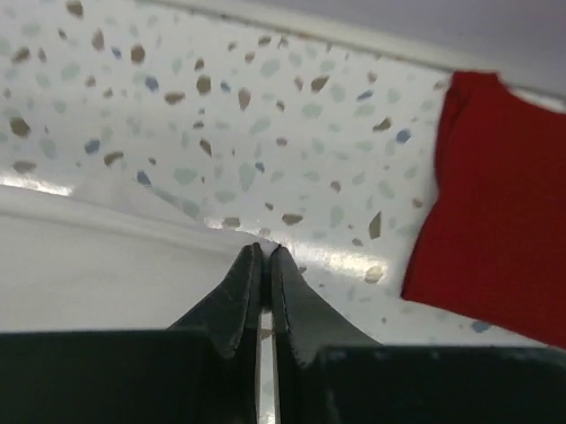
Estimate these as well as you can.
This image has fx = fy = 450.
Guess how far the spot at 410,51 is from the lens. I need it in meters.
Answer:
Approx. 0.442 m
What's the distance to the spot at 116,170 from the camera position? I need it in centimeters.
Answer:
Approx. 40.7 cm
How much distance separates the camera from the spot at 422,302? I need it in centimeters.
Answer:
Approx. 39.5 cm
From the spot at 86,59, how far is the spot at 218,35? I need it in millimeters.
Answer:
Approx. 129 mm
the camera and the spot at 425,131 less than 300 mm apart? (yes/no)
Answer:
No
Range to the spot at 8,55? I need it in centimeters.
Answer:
Approx. 41.0 cm
